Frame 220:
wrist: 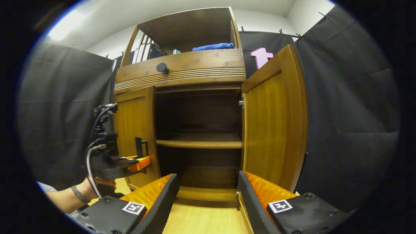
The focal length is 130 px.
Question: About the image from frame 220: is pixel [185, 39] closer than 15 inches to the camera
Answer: no

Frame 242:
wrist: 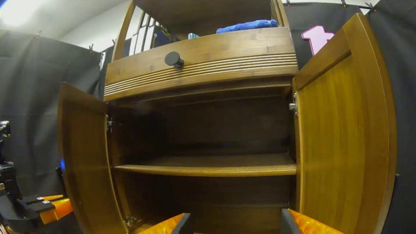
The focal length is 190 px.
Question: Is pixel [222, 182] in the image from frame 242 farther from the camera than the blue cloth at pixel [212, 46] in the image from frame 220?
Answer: yes

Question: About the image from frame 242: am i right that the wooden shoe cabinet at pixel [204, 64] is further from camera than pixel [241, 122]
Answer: no

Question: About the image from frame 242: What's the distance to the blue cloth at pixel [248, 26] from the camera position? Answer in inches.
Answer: 19.1 inches

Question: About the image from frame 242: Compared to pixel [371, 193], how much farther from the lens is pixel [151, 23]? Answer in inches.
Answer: 31.6 inches

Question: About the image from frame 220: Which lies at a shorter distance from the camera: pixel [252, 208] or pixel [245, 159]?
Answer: pixel [252, 208]

